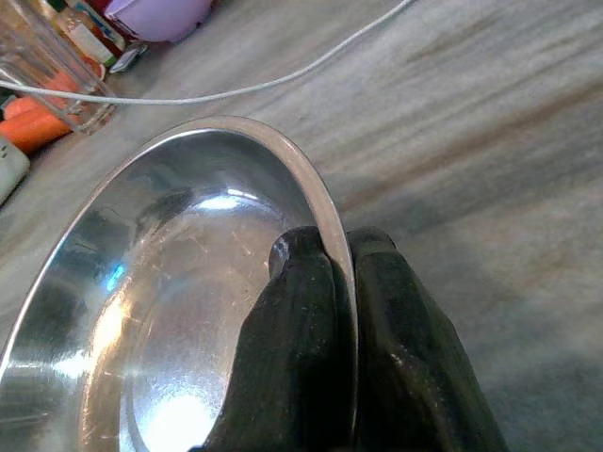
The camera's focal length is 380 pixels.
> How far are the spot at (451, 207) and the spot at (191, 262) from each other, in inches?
About 4.1 in.
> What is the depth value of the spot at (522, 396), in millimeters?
About 86 mm.
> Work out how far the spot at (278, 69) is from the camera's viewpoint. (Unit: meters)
About 0.244 m.
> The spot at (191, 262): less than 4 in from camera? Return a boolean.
False
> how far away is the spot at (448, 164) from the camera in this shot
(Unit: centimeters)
About 13.3 cm.
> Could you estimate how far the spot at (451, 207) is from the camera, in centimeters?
About 12.3 cm.
